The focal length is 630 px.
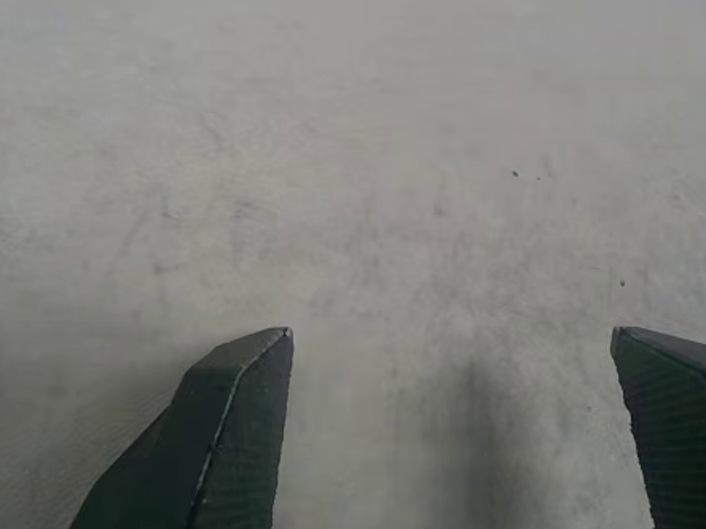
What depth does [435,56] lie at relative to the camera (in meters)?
0.189

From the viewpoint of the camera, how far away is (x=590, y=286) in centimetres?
14.5

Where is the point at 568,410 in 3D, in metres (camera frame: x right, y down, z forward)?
(0.041, 0.028, 0.117)

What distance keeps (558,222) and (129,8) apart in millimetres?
116

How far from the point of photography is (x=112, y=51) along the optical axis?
14.1cm

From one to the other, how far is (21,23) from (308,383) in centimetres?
10.1

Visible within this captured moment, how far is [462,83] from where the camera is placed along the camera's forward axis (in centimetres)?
18.4

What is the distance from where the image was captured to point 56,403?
0.089 m

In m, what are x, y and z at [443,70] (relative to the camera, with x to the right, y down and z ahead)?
(0.027, -0.057, 0.185)

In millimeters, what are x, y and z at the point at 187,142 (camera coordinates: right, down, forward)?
(-34, -25, 131)

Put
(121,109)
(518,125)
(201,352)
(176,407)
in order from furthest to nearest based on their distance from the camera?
(518,125)
(121,109)
(201,352)
(176,407)

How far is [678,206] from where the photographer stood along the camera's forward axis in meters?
0.182

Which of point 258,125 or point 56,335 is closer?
point 56,335

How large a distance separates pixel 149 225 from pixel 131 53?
5.1 centimetres

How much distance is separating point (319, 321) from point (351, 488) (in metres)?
0.031

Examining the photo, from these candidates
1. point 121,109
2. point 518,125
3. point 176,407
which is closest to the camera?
point 176,407

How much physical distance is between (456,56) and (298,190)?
0.089 m

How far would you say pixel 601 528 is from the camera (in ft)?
0.337

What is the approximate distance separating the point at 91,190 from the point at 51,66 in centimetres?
3.5

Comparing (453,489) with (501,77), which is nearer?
(453,489)

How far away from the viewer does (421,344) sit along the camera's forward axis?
11.6 centimetres

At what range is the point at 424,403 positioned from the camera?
0.108 metres
